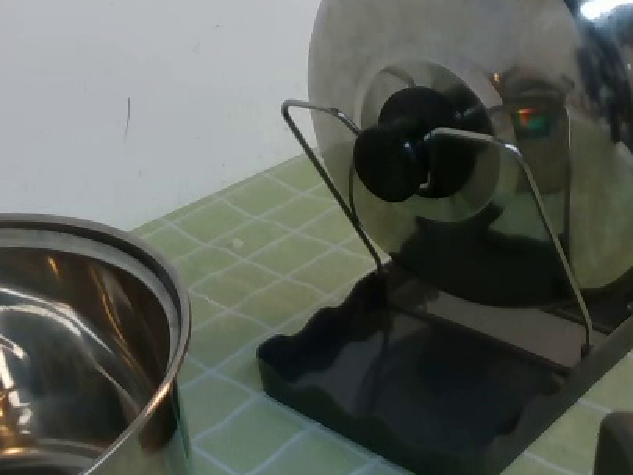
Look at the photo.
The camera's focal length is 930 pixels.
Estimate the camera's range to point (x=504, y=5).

41.1 cm

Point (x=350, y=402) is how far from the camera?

49.4 cm

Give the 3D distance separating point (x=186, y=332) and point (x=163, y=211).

38.8 cm

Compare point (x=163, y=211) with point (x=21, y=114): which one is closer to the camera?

point (x=21, y=114)

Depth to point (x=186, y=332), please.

34.2 cm

